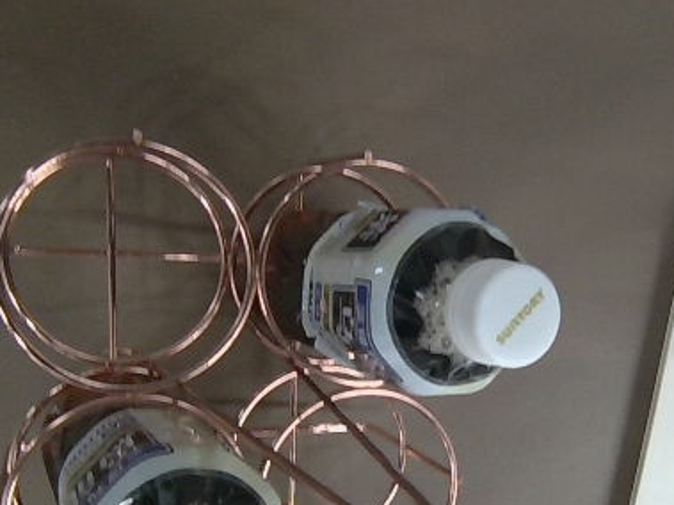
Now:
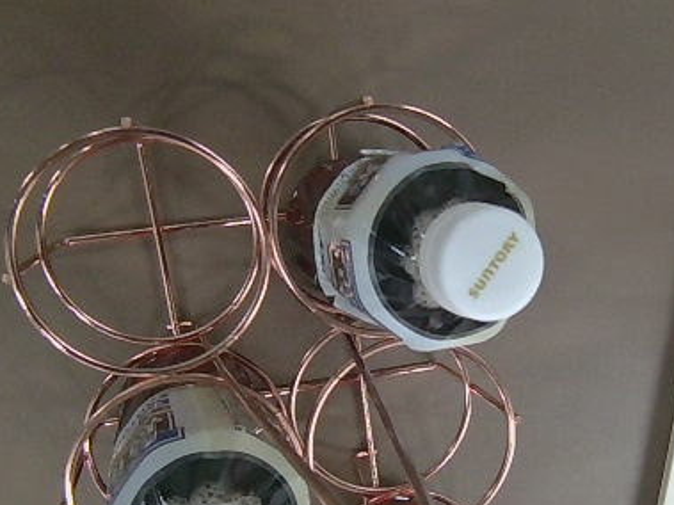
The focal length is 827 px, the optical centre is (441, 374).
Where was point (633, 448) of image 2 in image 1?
[610, 438]
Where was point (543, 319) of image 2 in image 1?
hidden
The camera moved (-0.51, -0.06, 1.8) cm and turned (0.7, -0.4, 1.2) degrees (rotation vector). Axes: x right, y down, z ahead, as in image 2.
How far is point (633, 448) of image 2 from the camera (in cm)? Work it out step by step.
Same point in image 1: (610, 438)
Lens distortion: small
With the camera's turn undone = (610, 438) rotated by (-0.7, 0.4, -1.2) degrees = (618, 445)
Parallax in x = 618 - 633 = -15 px
Pixels from centre = 618 - 441 = 177 px
Depth = (focal length * move right - pixels from centre * move ahead) / parallax = (827 * (-0.51) - 177 * 1.8) / (-15) = (-421.77 - 318.6) / (-15) = -740.37 / (-15) = 49.4 cm
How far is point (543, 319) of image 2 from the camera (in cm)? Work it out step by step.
Same point in image 1: hidden, so can't triangulate
Estimated depth ≈ 45.7 cm
